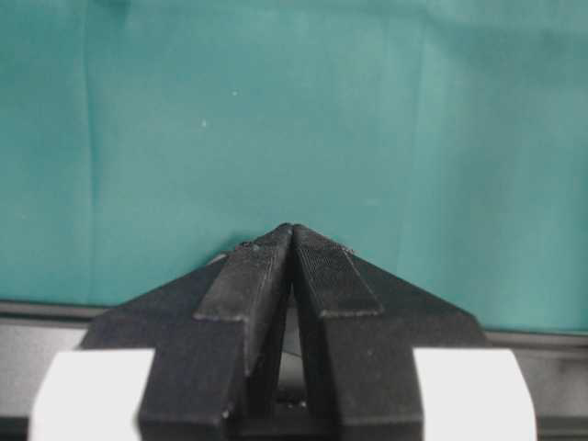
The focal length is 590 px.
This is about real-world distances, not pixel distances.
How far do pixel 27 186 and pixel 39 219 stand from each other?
0.048 feet

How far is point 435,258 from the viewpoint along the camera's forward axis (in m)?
0.255

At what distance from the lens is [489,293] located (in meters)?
0.260

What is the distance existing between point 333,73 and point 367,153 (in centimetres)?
3.5

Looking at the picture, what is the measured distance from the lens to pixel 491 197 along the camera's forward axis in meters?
0.251

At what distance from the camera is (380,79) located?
23.8cm

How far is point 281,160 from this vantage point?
0.795 ft

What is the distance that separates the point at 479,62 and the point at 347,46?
5.5 cm

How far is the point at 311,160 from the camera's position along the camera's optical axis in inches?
9.57

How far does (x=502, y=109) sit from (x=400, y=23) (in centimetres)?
5.6

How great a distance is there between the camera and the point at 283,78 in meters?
0.236

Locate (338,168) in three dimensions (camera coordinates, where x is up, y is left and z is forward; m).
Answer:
(0.020, -0.023, 0.244)

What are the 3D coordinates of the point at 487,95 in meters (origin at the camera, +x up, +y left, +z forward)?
(0.051, -0.085, 0.242)

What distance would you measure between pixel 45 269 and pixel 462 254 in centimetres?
17.9

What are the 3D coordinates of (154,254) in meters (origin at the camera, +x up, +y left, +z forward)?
(-0.016, 0.054, 0.247)

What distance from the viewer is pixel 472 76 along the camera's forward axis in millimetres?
240

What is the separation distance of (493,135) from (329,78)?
0.242 feet

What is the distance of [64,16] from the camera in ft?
0.738
